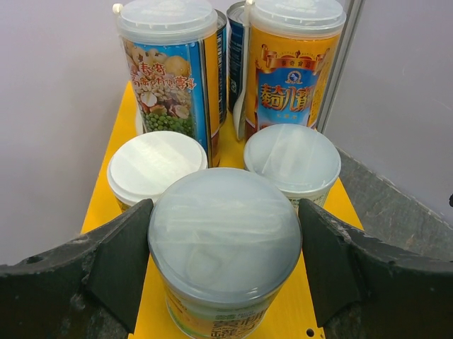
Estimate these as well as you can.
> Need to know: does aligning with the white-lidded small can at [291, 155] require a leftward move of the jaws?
no
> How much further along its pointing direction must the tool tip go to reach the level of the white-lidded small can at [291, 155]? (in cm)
about 4.9 cm
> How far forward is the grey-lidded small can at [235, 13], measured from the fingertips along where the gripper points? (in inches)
about 8.4 in
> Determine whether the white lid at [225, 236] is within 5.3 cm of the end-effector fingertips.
yes
